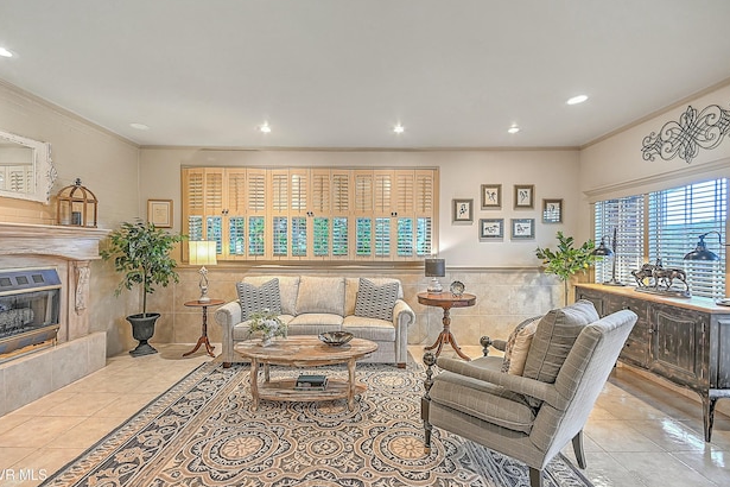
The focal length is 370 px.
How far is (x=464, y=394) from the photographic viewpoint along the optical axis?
84.7 inches

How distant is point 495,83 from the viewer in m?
3.11

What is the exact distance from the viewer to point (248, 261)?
523 cm

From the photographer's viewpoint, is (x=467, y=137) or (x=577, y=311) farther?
(x=467, y=137)

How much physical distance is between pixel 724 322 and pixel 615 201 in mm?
2225

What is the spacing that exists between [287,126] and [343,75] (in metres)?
1.52

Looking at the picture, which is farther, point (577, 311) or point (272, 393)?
point (272, 393)

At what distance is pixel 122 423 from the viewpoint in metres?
2.81

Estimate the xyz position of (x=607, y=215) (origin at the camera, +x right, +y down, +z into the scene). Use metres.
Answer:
(3.09, -0.36, 4.66)

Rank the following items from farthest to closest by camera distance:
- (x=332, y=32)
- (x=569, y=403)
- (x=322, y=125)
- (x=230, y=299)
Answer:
1. (x=230, y=299)
2. (x=322, y=125)
3. (x=332, y=32)
4. (x=569, y=403)

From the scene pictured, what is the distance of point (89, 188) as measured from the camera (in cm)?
423

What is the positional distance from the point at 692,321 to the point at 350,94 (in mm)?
3326

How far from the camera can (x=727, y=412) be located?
9.80 feet

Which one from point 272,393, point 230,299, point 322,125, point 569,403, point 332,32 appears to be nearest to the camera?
point 569,403

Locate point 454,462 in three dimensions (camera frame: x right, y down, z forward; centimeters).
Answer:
(57, 140, 233)

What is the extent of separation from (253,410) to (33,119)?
3437 millimetres

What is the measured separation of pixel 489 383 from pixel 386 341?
2.11 metres

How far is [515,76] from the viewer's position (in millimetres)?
2969

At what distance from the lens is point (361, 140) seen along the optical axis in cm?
487

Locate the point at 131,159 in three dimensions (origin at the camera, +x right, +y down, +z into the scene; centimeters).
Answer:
(-321, -115, 503)

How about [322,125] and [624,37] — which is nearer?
[624,37]

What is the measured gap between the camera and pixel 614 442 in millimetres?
2600

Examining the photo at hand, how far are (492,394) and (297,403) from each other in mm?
1818
